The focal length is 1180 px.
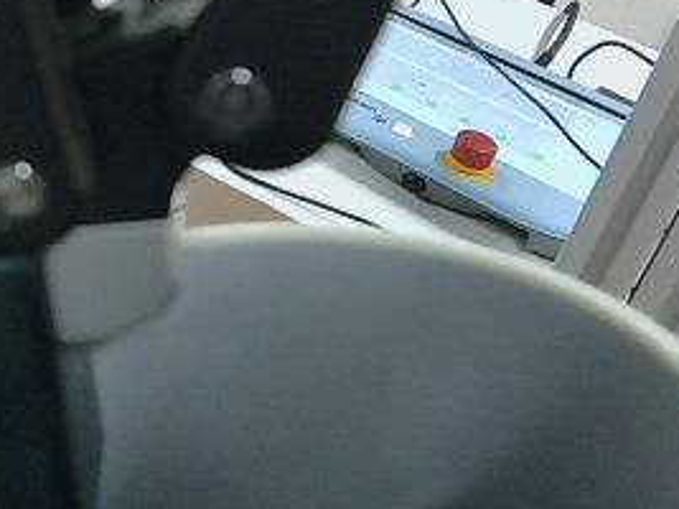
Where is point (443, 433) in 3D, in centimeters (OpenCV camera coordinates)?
(1.3, 2.2, 15.4)

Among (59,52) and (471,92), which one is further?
(471,92)

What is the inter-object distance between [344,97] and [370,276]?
0.204 ft

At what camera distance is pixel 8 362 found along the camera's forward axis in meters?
0.101

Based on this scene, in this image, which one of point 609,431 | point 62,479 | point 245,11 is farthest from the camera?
point 609,431

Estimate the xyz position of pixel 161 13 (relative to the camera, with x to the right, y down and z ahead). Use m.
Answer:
(-0.014, -0.019, 0.090)

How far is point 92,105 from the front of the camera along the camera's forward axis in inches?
3.54

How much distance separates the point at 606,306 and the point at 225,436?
2.03 inches

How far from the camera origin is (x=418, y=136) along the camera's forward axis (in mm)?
817

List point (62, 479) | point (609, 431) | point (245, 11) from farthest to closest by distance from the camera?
point (609, 431) > point (62, 479) > point (245, 11)

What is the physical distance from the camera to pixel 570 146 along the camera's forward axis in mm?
875

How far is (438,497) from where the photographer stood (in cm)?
15.8

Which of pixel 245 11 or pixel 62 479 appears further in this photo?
pixel 62 479

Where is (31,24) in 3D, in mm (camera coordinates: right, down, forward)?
(-22, -17, 82)

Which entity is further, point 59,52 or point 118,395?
point 118,395

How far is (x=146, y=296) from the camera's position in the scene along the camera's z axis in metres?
0.101

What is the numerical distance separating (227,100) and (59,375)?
0.032m

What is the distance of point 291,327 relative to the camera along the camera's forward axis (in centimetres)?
15.2

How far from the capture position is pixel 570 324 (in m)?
0.142

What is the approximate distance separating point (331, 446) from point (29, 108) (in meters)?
0.085

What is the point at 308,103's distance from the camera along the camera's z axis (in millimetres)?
89

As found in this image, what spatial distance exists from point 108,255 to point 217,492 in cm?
7.1

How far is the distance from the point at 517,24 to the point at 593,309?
39.50 inches
